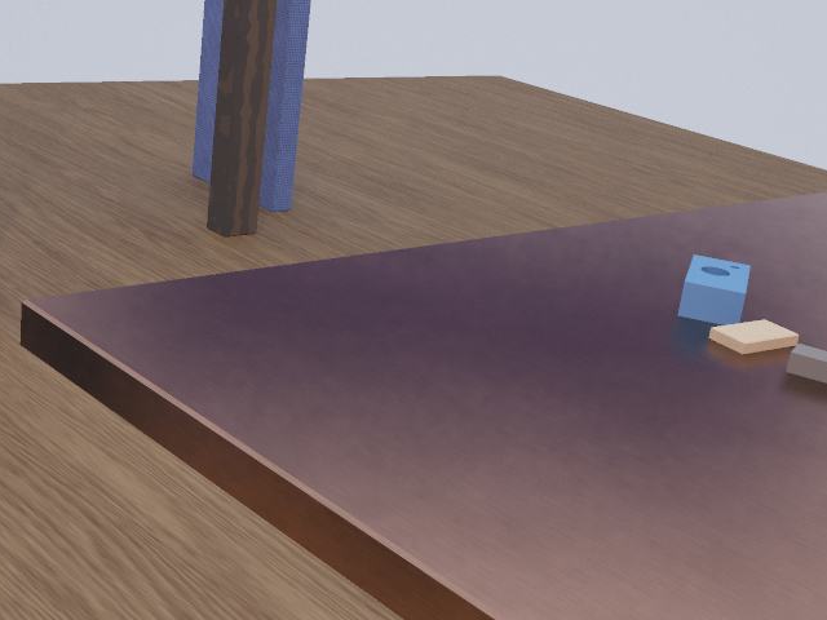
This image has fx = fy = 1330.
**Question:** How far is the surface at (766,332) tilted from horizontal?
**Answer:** 2°

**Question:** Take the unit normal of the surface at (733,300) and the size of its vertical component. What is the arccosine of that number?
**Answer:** 90°

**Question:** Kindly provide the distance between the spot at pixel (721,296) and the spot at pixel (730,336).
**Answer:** 0.049 m

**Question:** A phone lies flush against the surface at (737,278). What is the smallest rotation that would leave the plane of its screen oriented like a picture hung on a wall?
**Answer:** 90°

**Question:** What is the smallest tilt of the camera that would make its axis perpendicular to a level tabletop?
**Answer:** 71°

